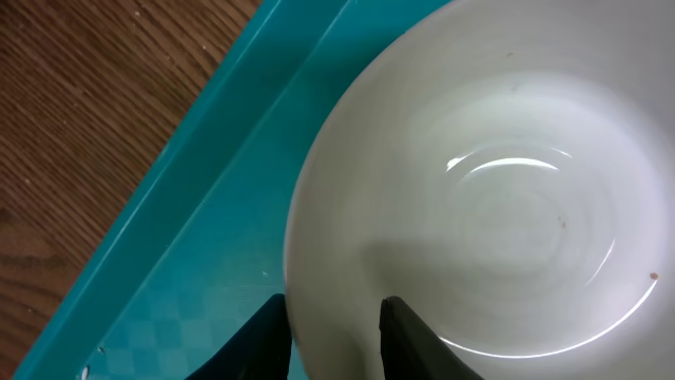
(1) how much further does the gripper need to advance to be level with the teal serving tray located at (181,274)
Solution: 1.4 in
(2) how much further does the gripper need to advance to be level with the white bowl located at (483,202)
Solution: 1.1 in
(3) Need the left-right offset of the teal serving tray wrt the fingertips.
Solution: left: 2.4 in
(4) wrist cam says up or down from the gripper axis for the white bowl?
Solution: up
